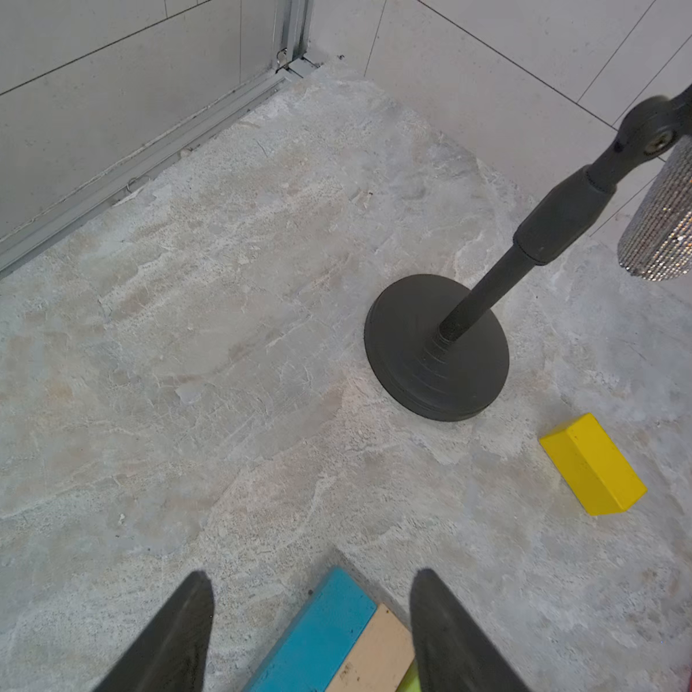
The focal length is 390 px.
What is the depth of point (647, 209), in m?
0.19
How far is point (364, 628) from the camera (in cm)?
20.4
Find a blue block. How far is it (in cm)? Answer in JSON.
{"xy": [300, 666], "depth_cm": 19.3}
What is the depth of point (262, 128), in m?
0.35
